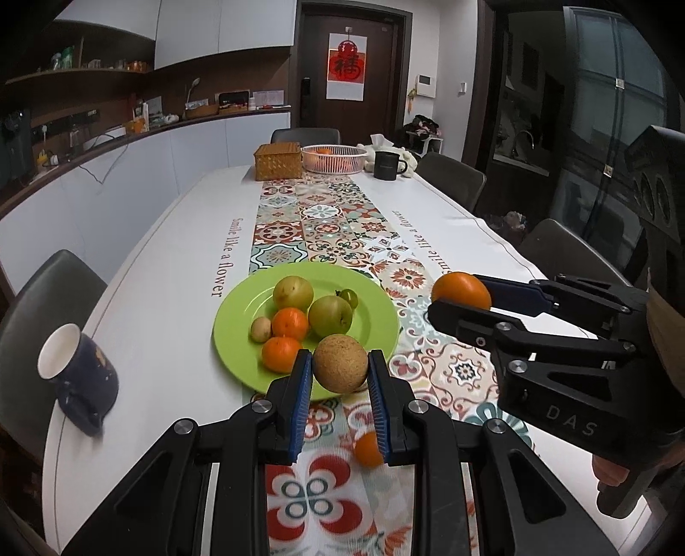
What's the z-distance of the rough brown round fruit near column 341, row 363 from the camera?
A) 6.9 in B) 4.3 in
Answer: B)
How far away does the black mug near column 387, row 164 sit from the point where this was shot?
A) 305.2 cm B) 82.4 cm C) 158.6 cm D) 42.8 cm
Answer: B)
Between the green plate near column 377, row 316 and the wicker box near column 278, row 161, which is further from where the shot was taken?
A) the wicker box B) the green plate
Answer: A)
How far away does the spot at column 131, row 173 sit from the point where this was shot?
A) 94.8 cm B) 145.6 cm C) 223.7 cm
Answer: A)
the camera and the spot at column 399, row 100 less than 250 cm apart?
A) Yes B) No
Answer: A)
